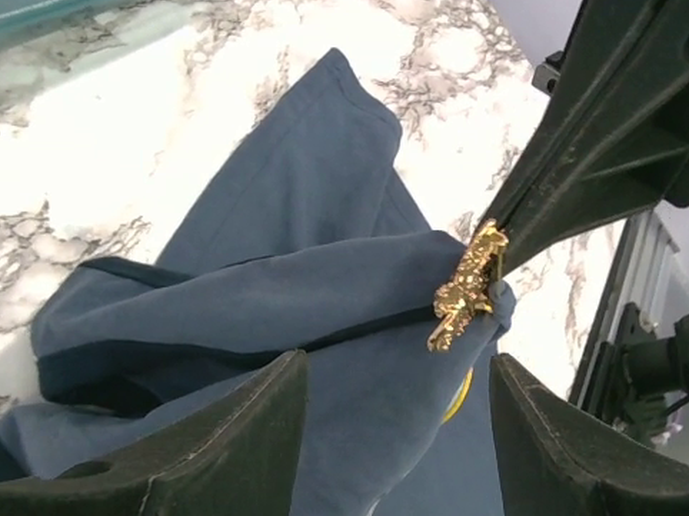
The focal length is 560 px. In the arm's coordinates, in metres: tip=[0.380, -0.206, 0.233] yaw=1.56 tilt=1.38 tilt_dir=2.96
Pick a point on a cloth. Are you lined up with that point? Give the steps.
Cloth: pixel (320, 255)
Going straight down, the gripper lands at: (140, 459)
Gap right in the image ≈ -0.005 m, after correcting for the viewing angle (in raw pixels, the point is right of the landing spot)
Gap up in the image ≈ 0.047 m
Image right, in the arm's axes = (cos(yaw), sin(yaw)) = (cos(1.56), sin(1.56)) = (0.011, 1.000)
Image up, in the arm's axes = (-sin(yaw), cos(yaw)) = (-1.000, 0.011)
Move = gap right × image right + gap up × image up = -0.005 × (0.011, 1.000) + 0.047 × (-1.000, 0.011) = (-0.047, -0.004) m
Target = tip + move = (0.380, -0.206) + (-0.047, -0.004) = (0.333, -0.210) m
Distance to move = √((-0.047)² + (-0.004)²) = 0.047 m
Lined up (within 0.02 m)? 0.047 ≥ 0.02, so no
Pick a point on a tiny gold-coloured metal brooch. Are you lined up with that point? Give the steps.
Tiny gold-coloured metal brooch: pixel (463, 298)
Going straight down, the gripper lands at: (140, 459)
Gap right in the image ≈ 0.010 m
Gap up in the image ≈ 0.017 m
Image right, in the arm's axes = (cos(yaw), sin(yaw)) = (cos(1.56), sin(1.56)) = (0.011, 1.000)
Image up, in the arm's axes = (-sin(yaw), cos(yaw)) = (-1.000, 0.011)
Move = gap right × image right + gap up × image up = 0.010 × (0.011, 1.000) + 0.017 × (-1.000, 0.011) = (-0.017, 0.010) m
Target = tip + move = (0.380, -0.206) + (-0.017, 0.010) = (0.363, -0.196) m
Distance to move = √((-0.017)² + 0.010²) = 0.01972 m
Lined up (within 0.02 m)? 0.01972 < 0.02, so yes
